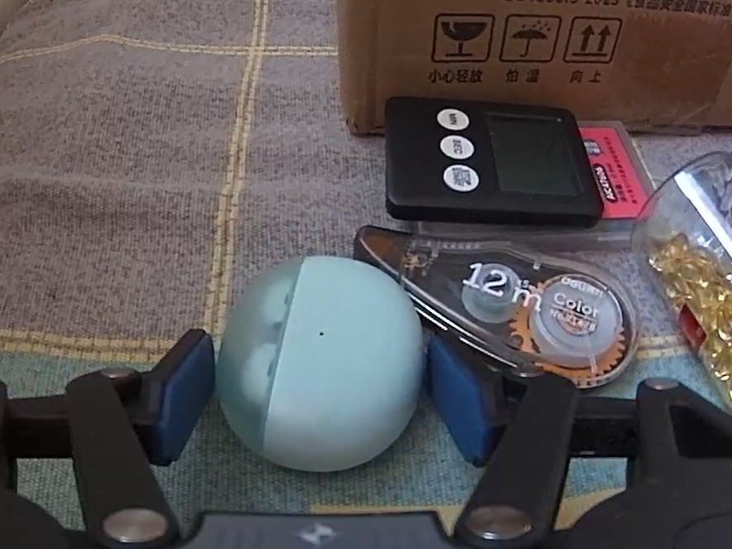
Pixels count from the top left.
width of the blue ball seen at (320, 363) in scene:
48 mm.
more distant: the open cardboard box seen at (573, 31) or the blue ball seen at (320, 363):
The open cardboard box.
